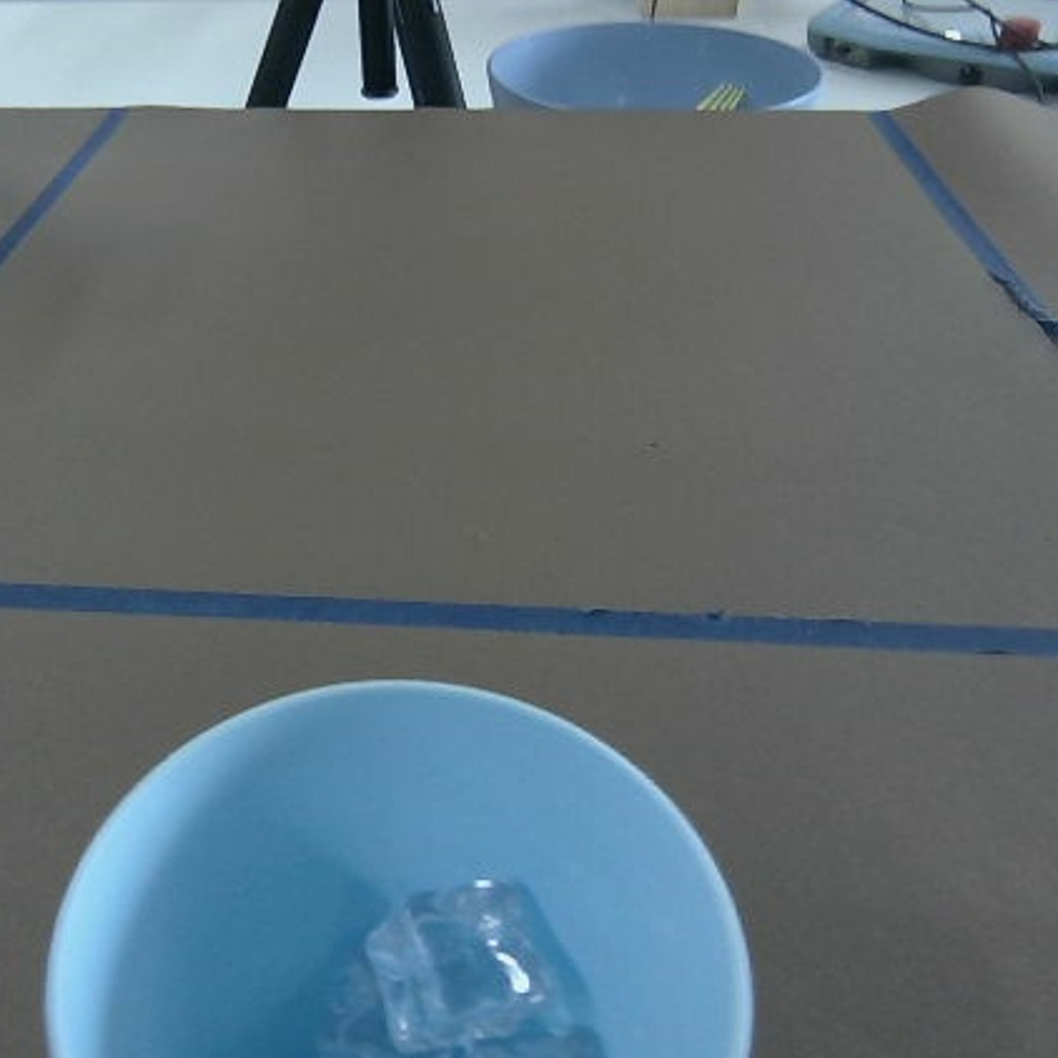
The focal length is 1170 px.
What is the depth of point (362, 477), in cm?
35.1
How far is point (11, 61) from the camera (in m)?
1.075
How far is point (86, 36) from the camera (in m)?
1.139
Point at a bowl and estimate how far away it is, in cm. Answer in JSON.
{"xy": [231, 883], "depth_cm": 16.6}
